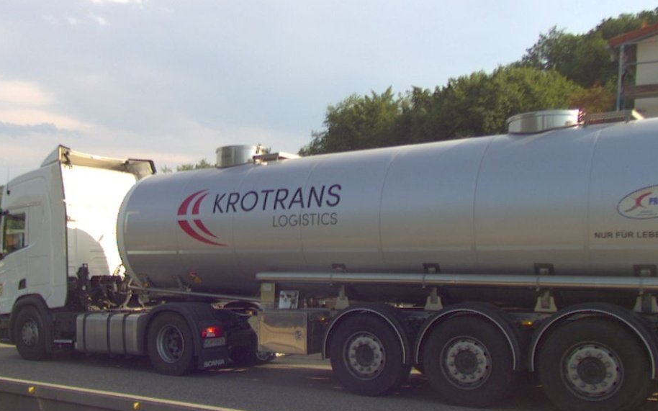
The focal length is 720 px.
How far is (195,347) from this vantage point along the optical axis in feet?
34.4

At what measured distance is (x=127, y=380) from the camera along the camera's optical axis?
10.4m

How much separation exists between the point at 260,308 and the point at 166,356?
1940 mm

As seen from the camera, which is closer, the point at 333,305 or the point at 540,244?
the point at 540,244

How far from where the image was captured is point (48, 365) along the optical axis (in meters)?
12.2

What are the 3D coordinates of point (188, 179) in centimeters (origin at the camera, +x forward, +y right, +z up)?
(1138, -226, 42)

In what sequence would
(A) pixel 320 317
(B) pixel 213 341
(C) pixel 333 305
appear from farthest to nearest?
(C) pixel 333 305, (B) pixel 213 341, (A) pixel 320 317

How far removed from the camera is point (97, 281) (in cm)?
1412

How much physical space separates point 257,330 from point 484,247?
3377 mm

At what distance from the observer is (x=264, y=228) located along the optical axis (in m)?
10.1

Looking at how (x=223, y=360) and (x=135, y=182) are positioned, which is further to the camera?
(x=135, y=182)

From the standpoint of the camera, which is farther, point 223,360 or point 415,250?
point 223,360

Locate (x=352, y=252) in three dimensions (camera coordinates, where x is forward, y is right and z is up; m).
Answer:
(9.49, 0.29, -0.59)

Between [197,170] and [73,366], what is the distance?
13.5 ft

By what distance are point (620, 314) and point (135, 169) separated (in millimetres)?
9839

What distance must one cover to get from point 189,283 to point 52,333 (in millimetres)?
3044

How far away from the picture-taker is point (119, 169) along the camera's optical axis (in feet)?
48.3

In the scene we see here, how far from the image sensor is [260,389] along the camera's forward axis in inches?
373

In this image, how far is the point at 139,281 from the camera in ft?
46.9

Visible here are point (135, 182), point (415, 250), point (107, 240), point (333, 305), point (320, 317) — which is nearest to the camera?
point (415, 250)

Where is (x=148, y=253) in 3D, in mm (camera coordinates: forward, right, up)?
(11436, -2941, -734)

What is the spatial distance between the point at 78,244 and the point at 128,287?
66.4 inches

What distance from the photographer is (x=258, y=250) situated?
1028 centimetres
